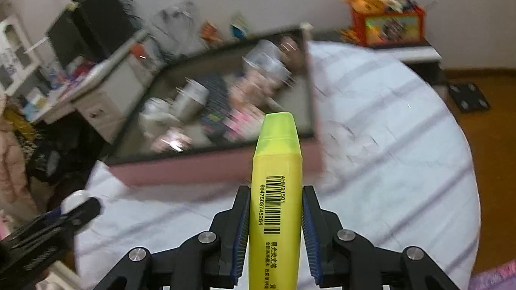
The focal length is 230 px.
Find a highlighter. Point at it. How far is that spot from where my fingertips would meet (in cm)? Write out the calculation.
Where the fingertips would meet: pixel (276, 199), depth: about 12.9 cm
Highlighter: pixel (275, 218), depth: about 9.8 cm
Forward = object depth - fingertip depth = 9.8 - 12.9 = -3.1 cm
Right of the fingertips: about -0.1 cm
Down from the fingertips: about 0.0 cm
Straight-line distance = sqrt(forward^2 + right^2 + down^2) = sqrt((-3.1)^2 + (-0.1)^2 + 0.0^2) = 3.1 cm
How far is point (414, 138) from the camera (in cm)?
21.3
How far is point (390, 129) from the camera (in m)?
0.23
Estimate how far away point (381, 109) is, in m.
0.25
